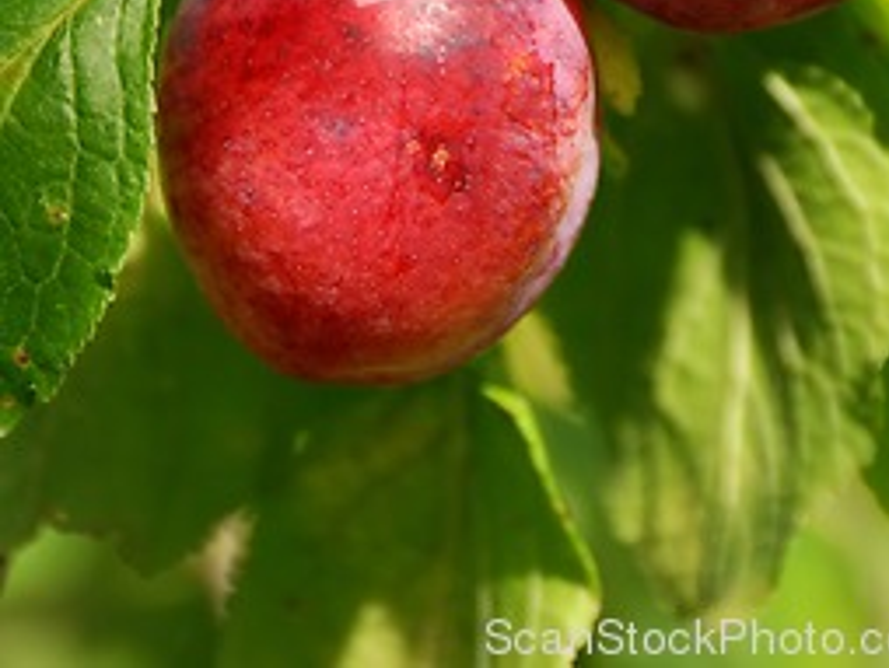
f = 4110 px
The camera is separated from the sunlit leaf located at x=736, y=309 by 15 inches.
